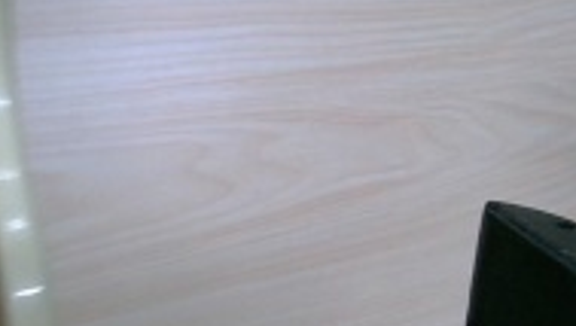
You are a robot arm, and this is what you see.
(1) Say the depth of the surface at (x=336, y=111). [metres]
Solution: about 0.363 metres
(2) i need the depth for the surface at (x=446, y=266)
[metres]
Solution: about 0.393 metres
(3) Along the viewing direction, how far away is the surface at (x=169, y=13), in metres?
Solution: about 0.319 metres
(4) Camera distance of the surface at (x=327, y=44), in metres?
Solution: about 0.364 metres
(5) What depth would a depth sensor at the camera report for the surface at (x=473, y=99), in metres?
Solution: about 0.413 metres
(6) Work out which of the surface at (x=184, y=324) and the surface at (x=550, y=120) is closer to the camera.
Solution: the surface at (x=184, y=324)
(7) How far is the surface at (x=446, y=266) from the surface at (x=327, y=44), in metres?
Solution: about 0.142 metres
